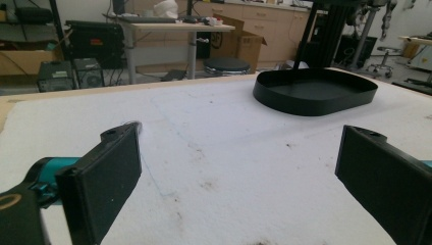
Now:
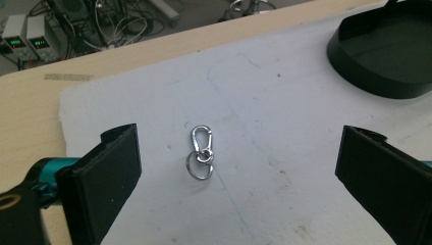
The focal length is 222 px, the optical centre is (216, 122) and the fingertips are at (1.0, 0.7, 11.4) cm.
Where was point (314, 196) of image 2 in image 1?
[224, 165]
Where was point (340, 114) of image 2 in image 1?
[258, 122]
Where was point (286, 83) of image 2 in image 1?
[216, 105]
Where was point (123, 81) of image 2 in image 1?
[78, 99]
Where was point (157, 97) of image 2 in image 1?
[103, 108]
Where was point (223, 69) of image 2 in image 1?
[165, 97]
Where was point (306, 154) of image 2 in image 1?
[223, 141]
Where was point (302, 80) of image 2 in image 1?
[229, 104]
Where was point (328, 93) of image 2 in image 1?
[250, 111]
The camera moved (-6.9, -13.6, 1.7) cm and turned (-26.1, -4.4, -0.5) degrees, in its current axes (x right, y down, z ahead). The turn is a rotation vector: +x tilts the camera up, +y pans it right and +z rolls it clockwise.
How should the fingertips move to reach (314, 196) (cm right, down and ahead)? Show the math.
Match in image 1: (224, 165)
Lens distortion: small
With the camera's turn undone = (224, 165) rotated by (26.1, 4.4, 0.5) degrees = (242, 62)
Disparity in y = 62 − 196 = -134 px
Pixels from centre = 62 − 122 = -60 px
Depth = (focal length × move down − pixels from centre × move ahead) ÷ disparity = (222 × (-13.6) − (-60) × 1.7) ÷ (-134) = (-3019.2 − (-102)) ÷ (-134) = -2917.2 ÷ (-134) = 21.8 cm
Right of the camera = (x − centre x) × depth ÷ focal length = (314 − 216) × 21.8 ÷ 222 = 9.6 cm
Down from the camera = (y − centre y) × depth ÷ focal length = (196 − 122) × 21.8 ÷ 222 = 7.3 cm
From the fingertips = (right, down, depth) − fingertips = (9.6, 7.3, 21.8) − (1.0, 0.7, 11.4) = (8.6, 6.6, 10.4) cm
Would closing now pinch that exact spot? no
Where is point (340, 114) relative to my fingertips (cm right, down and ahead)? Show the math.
Match in image 1: (258, 122)
Lens distortion: small
With the camera's turn undone = (258, 122) rotated by (26.1, 4.4, 0.5) degrees = (283, 13)
Disparity in y = 13 − 114 = -101 px
Pixels from centre = 13 − 122 = -109 px
Depth = (focal length × move down − pixels from centre × move ahead) ÷ disparity = (222 × (-13.6) − (-109) × 1.7) ÷ (-101) = (-3019.2 − (-185.3)) ÷ (-101) = -2833.9 ÷ (-101) = 28.1 cm
Right of the camera ≈ 15.9 cm
Down from the camera ≈ -1.0 cm
From the fingertips = (right, down, depth) − fingertips = (15.9, -1.0, 28.1) − (1.0, 0.7, 11.4) = (14.9, -1.7, 16.7) cm
Would closing now pinch that exact spot? no
